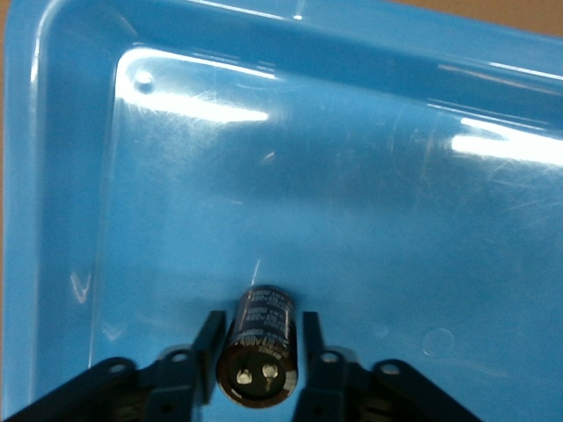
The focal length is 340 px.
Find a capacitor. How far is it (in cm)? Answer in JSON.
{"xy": [262, 344], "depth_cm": 12.2}
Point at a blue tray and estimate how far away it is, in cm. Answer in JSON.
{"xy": [369, 192], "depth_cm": 15.3}
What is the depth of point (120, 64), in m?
0.142
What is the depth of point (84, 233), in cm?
15.2
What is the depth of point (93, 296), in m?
0.166
